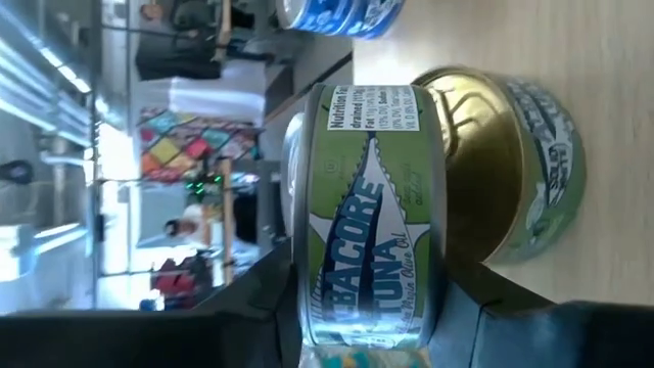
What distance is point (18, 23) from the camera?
9.647 feet

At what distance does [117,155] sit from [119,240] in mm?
1031

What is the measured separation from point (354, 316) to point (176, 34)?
423.2 centimetres

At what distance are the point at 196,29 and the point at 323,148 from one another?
407.5 centimetres

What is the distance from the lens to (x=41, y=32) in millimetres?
3118

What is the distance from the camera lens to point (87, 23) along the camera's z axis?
133.06 inches

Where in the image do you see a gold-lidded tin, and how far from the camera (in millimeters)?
[512,153], 105 millimeters

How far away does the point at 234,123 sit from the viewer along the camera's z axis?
15.505 feet

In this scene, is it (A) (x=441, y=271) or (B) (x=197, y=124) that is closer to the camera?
(A) (x=441, y=271)

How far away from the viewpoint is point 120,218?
3.990 m

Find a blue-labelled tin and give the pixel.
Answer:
(337,12)

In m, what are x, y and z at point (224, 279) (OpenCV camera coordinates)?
(-0.954, 0.844, 3.009)

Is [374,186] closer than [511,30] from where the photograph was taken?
Yes

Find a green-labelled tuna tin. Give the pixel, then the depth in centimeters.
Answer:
[373,225], 7.7 centimeters

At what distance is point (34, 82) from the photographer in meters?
3.126

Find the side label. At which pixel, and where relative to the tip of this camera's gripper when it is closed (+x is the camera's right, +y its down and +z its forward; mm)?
(369,276), offset (-1, 2, -32)

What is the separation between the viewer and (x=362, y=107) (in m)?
0.088

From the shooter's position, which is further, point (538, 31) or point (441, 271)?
point (538, 31)

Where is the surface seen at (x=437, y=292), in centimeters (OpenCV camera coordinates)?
(2.5, 2.4, 7.6)

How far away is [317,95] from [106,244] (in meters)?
4.759

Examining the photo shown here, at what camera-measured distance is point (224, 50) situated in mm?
3529
